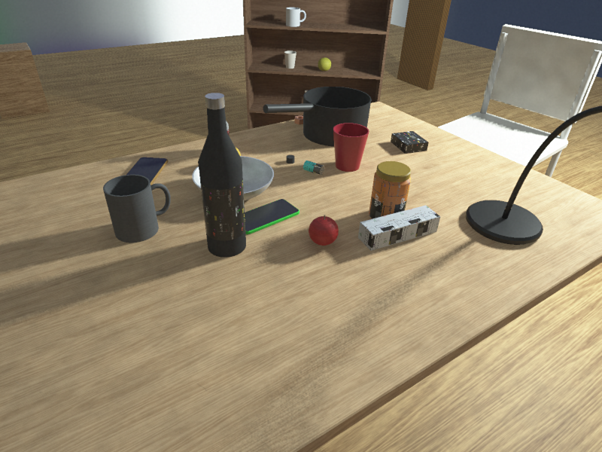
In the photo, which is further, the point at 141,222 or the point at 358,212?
the point at 358,212

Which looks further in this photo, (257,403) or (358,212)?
(358,212)

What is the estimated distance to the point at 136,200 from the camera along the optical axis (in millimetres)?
817

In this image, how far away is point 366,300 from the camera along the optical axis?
75.1 centimetres

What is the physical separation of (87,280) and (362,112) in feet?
2.740

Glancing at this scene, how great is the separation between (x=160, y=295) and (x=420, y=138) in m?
0.868

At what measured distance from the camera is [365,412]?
1.948ft

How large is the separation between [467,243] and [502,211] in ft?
0.481

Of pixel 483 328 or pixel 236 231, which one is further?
pixel 236 231

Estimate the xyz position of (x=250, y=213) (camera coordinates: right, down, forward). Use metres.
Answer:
(-0.111, -0.027, 0.948)

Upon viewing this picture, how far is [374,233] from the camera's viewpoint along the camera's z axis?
0.847 m

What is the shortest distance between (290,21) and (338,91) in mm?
1185

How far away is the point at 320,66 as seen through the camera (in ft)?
8.110

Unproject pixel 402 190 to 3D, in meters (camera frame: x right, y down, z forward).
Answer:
(0.208, -0.072, 0.891)

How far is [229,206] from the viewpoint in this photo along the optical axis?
77.3 centimetres

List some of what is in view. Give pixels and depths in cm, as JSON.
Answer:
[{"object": "bottle", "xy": [221, 184], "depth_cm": 74.4}, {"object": "jar", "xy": [390, 189], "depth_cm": 88.6}, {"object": "pot", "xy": [326, 117], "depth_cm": 122.0}, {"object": "mug", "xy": [133, 208], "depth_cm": 82.2}]

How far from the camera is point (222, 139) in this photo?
2.364ft

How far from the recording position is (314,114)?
1236 millimetres
